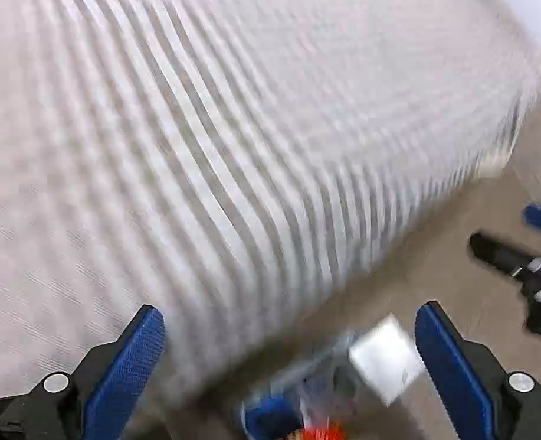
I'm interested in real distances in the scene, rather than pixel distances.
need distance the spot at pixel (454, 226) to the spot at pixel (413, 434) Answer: 22.1 in.
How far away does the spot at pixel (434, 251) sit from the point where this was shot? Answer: 30.6 in.
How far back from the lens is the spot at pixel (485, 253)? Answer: 7.2 in.
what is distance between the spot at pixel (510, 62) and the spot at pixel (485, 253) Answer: 13.1 in.
